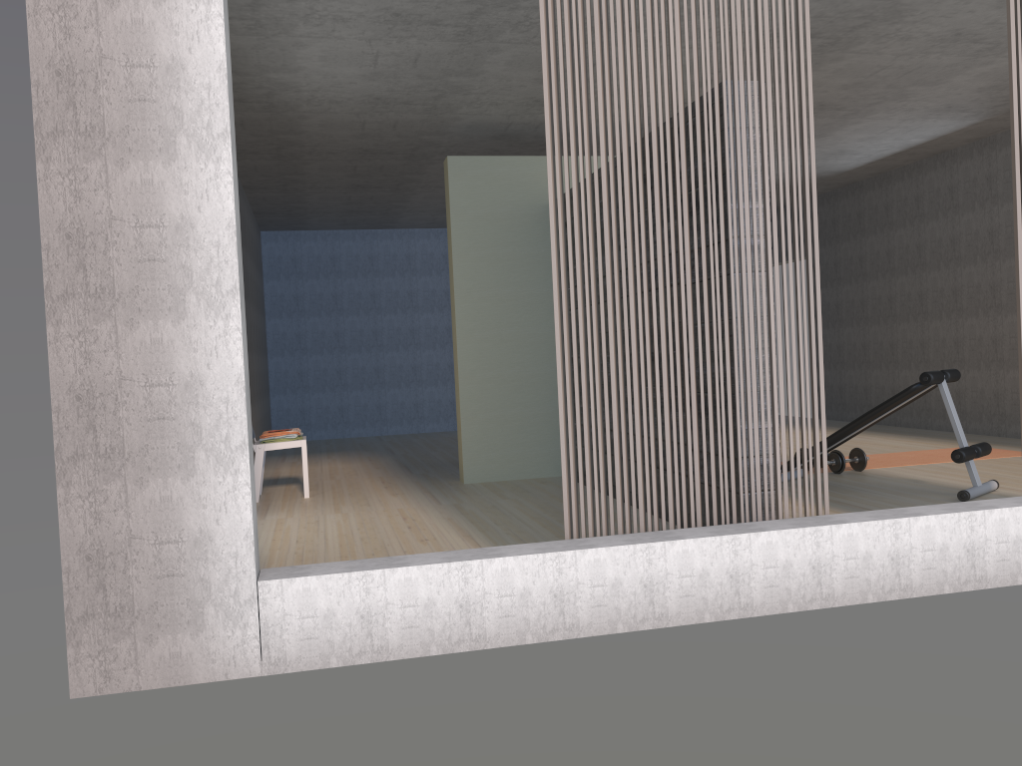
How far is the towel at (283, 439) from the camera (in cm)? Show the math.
Endpoints: (258, 441), (302, 437)
Actual size ≈ 33.2 cm
Apparent size = √((302 - 258)² + (441 - 437)²) = 44 px
Focal length ≈ 890 px
Distance from the camera = focal length · actual size / apparent size = 890 · 33.2 / 44 = 671.5 cm
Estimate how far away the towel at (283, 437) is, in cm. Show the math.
Endpoints: (259, 439), (302, 435)
Actual size ≈ 32.0 cm
Apparent size = √((302 - 259)² + (439 - 435)²) = 43 px
Distance from the camera = focal length · actual size / apparent size = 890 · 32.0 / 43 = 662.3 cm
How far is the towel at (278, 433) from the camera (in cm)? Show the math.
Endpoints: (260, 435), (301, 432)
Actual size ≈ 31.0 cm
Apparent size = √((301 - 260)² + (435 - 432)²) = 41 px
Distance from the camera = focal length · actual size / apparent size = 890 · 31.0 / 41 = 672.9 cm
